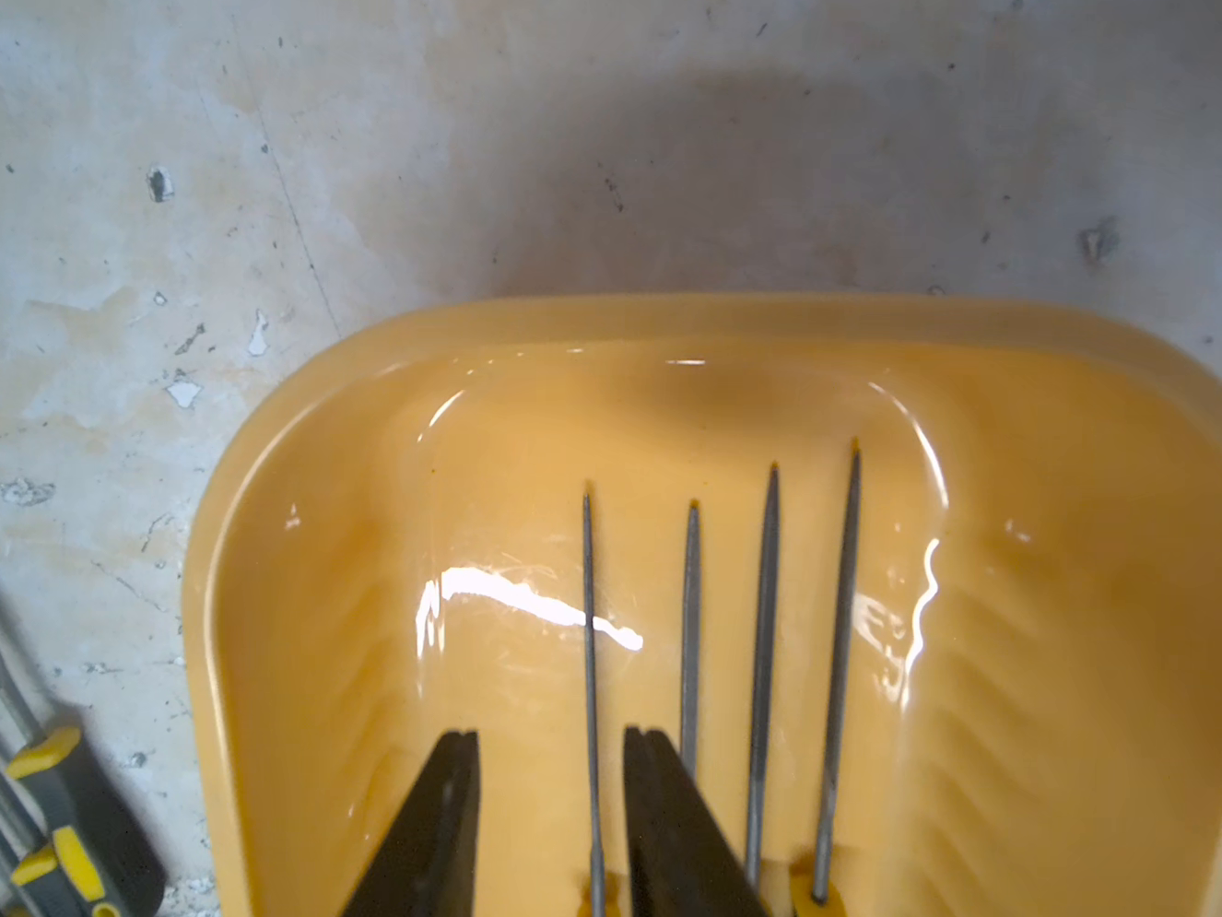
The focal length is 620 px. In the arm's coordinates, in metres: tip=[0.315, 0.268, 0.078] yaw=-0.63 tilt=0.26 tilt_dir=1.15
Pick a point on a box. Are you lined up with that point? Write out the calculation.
Box: pixel (351, 593)
Going straight down, the gripper lands at: (548, 571)
Gap right in the image ≈ -0.046 m
Gap up in the image ≈ 0.000 m
Image right, in the arm's axes = (cos(yaw), sin(yaw)) = (cos(-0.63), sin(-0.63)) = (0.808, -0.589)
Image up, in the arm's axes = (-sin(yaw), cos(yaw)) = (0.589, 0.808)
Move = gap right × image right + gap up × image up = -0.046 × (0.808, -0.589) + 0.000 × (0.589, 0.808) = (-0.037, 0.027) m
Goal = tip + move = (0.315, 0.268) + (-0.037, 0.027) = (0.278, 0.295) m
Length of the move = √((-0.037)² + 0.027²) = 0.046 m
Lined up (within 0.02 m)? 0.046 ≥ 0.02, so no
